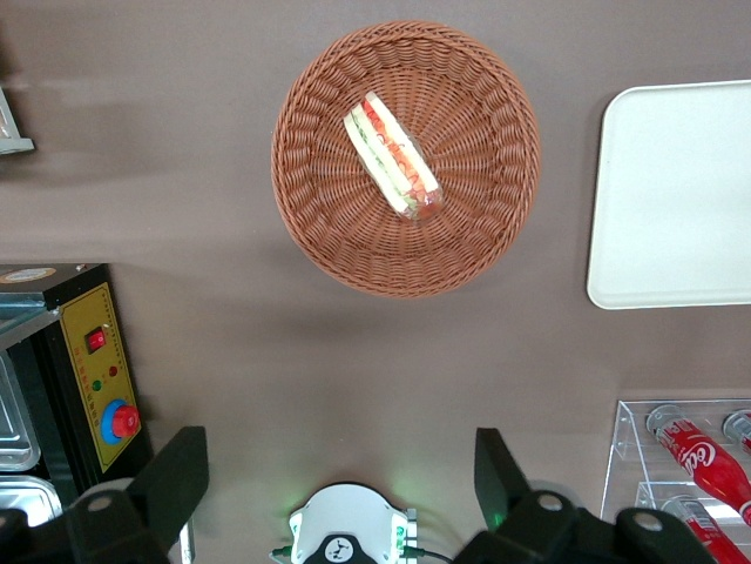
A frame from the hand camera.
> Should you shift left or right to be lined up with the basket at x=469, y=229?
right
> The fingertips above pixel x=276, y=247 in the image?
no
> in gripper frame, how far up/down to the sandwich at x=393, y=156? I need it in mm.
up 132
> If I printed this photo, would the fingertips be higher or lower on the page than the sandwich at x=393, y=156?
lower
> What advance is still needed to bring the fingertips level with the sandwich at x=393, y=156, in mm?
311
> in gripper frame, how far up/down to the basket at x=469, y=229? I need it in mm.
up 57
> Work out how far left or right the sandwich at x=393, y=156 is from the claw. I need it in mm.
right 29
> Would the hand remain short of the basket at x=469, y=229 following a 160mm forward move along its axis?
yes
